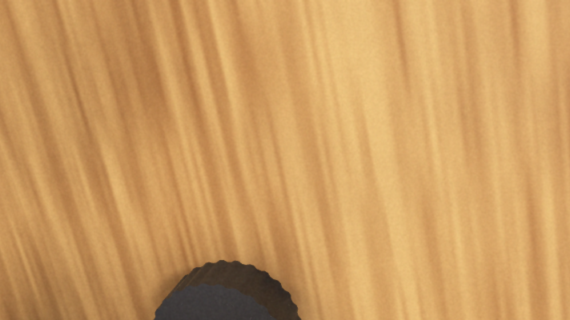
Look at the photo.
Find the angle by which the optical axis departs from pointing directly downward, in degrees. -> 21°.
